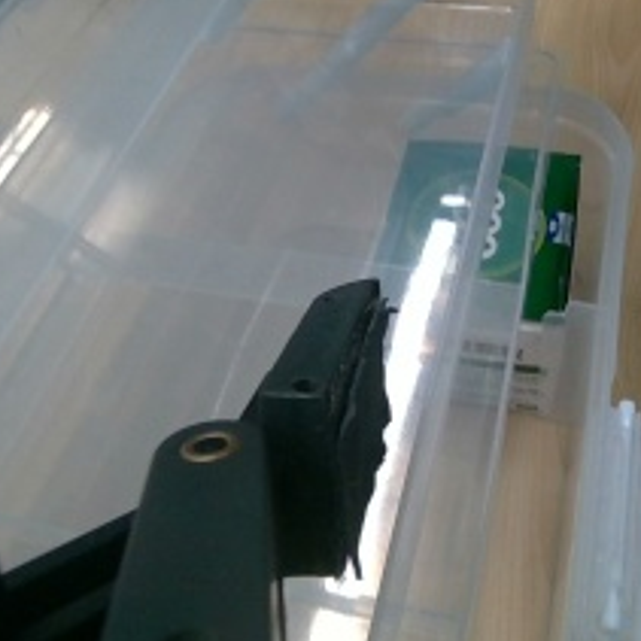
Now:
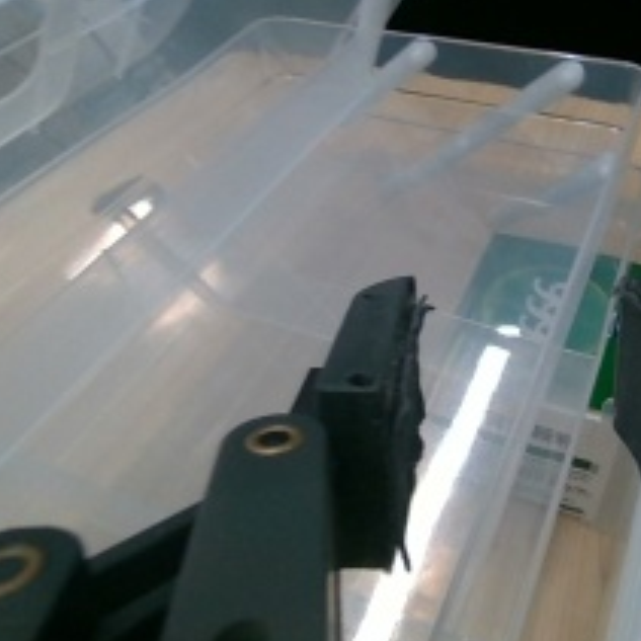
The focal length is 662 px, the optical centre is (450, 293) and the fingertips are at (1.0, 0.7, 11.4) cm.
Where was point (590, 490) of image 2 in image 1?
[542, 390]
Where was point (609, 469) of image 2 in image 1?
[558, 371]
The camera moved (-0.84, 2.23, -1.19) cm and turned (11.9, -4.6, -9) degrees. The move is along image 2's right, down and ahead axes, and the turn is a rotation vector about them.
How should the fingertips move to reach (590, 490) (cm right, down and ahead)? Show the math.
Same point in image 1: (542, 390)
Lens distortion: small
Corrected for the turn = (542, 390) rotated by (-11.9, 4.6, 9) degrees = (575, 558)
Disparity in y = 558 - 490 = 68 px
Pixels from centre = 558 - 293 = 265 px
Depth = (focal length * move down - pixels from centre * move ahead) / disparity = (662 * 2.23 - 265 * (-1.19)) / 68 = (1476.26 - (-315.35)) / 68 = 1791.61 / 68 = 26.3 cm
Right of the camera = (x - centre x) * depth / focal length = (590 - 450) * 26.3 / 662 = 5.6 cm
Down from the camera = (y - centre y) * depth / focal length = (490 - 293) * 26.3 / 662 = 7.8 cm
Offset = (right, down, depth) - fingertips = (5.6, 7.8, 26.3) - (1.0, 0.7, 11.4) = (4.6, 7.1, 14.9) cm
Would the fingertips close on that exact spot? no
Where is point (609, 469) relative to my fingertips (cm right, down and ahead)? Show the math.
Same point in image 1: (558, 371)
Lens distortion: small
Corrected for the turn = (558, 371) rotated by (-11.9, 4.6, 9) degrees = (595, 540)
Disparity in y = 540 - 469 = 71 px
Pixels from centre = 540 - 293 = 247 px
Depth = (focal length * move down - pixels from centre * move ahead) / disparity = (662 * 2.23 - 247 * (-1.19)) / 71 = (1476.26 - (-293.93)) / 71 = 1770.19 / 71 = 24.9 cm
Right of the camera = (x - centre x) * depth / focal length = (609 - 450) * 24.9 / 662 = 6.0 cm
Down from the camera = (y - centre y) * depth / focal length = (469 - 293) * 24.9 / 662 = 6.6 cm
Offset = (right, down, depth) - fingertips = (6.0, 6.6, 24.9) - (1.0, 0.7, 11.4) = (5.0, 5.9, 13.5) cm
Would the fingertips close on that exact spot? no
